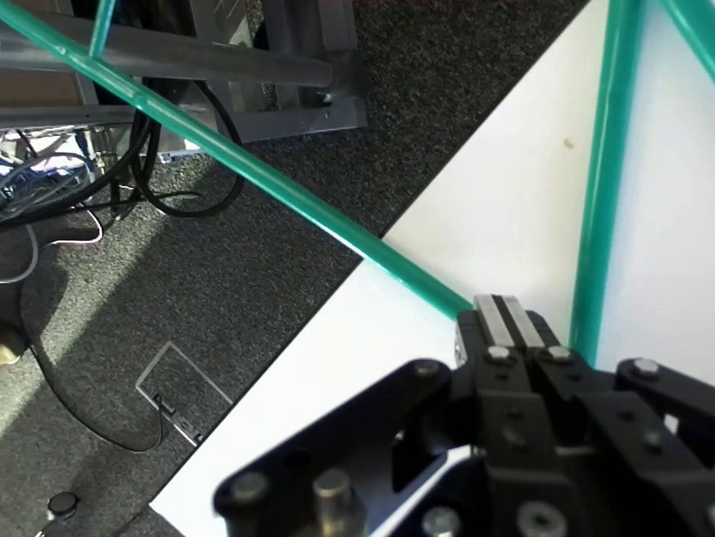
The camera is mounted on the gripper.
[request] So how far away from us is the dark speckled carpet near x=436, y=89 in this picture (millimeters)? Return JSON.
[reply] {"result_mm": 872}
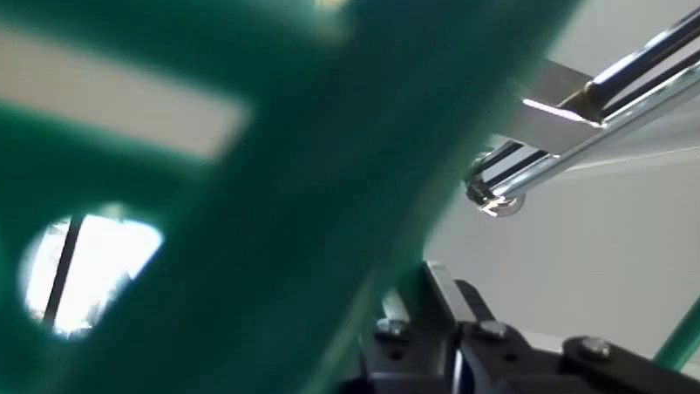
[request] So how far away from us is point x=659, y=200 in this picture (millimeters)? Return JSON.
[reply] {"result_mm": 1255}
